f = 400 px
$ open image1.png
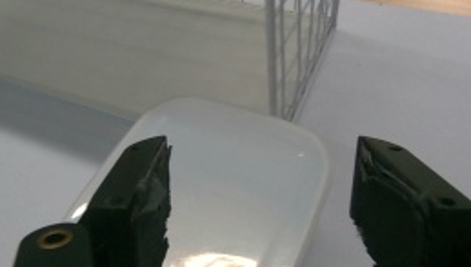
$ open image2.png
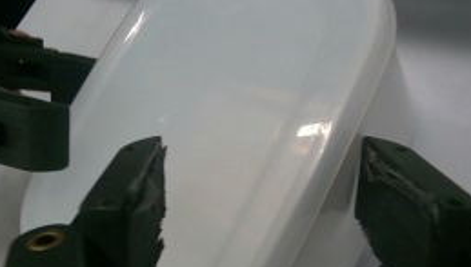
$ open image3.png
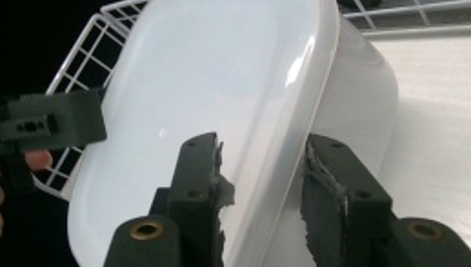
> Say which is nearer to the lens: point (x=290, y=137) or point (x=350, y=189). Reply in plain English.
From the camera's viewpoint, the closer of point (x=290, y=137) and point (x=350, y=189) is point (x=350, y=189).
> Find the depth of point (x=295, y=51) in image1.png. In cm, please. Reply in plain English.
Point (x=295, y=51) in image1.png is at a depth of 32.6 centimetres.
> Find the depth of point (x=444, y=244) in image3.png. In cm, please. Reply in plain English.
The camera is separated from point (x=444, y=244) in image3.png by 6.6 centimetres.
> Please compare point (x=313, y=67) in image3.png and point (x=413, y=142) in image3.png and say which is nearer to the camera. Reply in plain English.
Comparing how far point (x=313, y=67) in image3.png and point (x=413, y=142) in image3.png are from the camera, the nearer is point (x=313, y=67) in image3.png.
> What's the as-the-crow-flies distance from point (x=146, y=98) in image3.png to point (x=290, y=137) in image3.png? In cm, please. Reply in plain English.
As the crow flies, point (x=146, y=98) in image3.png to point (x=290, y=137) in image3.png is 12.8 centimetres.
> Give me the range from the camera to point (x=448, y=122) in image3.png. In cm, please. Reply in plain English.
The camera sees point (x=448, y=122) in image3.png at a depth of 29.2 centimetres.
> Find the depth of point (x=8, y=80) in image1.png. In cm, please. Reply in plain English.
Point (x=8, y=80) in image1.png sits 35.0 centimetres from the camera.
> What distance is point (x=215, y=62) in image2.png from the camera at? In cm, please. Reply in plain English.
The z-distance from the camera to point (x=215, y=62) in image2.png is 12.4 centimetres.
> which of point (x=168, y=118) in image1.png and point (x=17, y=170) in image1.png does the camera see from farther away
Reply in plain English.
Of the two, point (x=168, y=118) in image1.png and point (x=17, y=170) in image1.png, the farther is point (x=17, y=170) in image1.png.
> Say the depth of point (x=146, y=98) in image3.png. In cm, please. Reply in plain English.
Measured from the camera, point (x=146, y=98) in image3.png is 25.9 centimetres away.
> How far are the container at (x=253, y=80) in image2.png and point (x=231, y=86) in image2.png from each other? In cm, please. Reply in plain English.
Straight-line distance, the container at (x=253, y=80) in image2.png to point (x=231, y=86) in image2.png: 0.7 centimetres.
